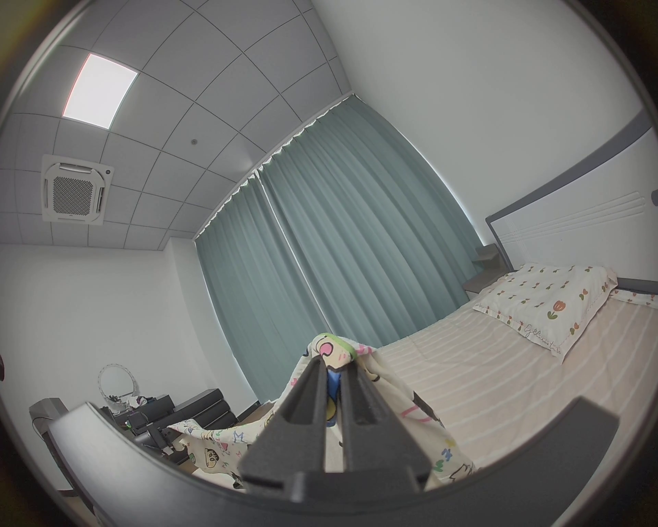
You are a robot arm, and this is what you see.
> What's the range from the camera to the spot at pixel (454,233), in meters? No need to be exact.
1.36 m
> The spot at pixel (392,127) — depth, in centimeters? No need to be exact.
152 cm
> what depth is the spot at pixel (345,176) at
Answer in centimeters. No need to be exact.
170 cm
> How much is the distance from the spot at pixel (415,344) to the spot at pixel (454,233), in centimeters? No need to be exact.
103 cm
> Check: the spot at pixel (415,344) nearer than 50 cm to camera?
Nope
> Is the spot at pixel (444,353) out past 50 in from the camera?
Nope
